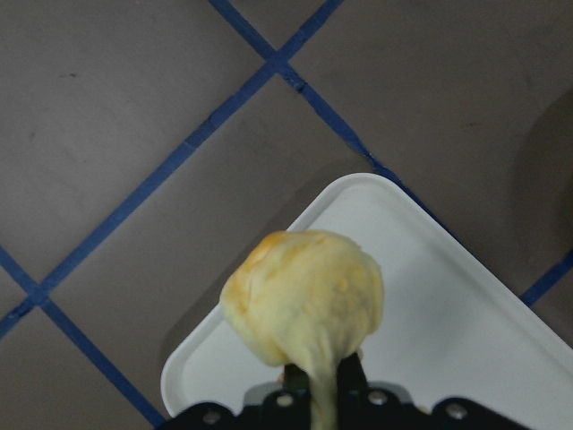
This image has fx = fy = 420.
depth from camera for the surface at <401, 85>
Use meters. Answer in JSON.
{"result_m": 0.284}
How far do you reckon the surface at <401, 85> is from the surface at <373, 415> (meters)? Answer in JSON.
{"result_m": 0.233}
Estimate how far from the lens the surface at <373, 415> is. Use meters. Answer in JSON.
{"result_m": 0.106}
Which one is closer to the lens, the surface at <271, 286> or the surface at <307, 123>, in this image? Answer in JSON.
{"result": "surface at <271, 286>"}
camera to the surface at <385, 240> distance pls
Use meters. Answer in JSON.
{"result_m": 0.285}
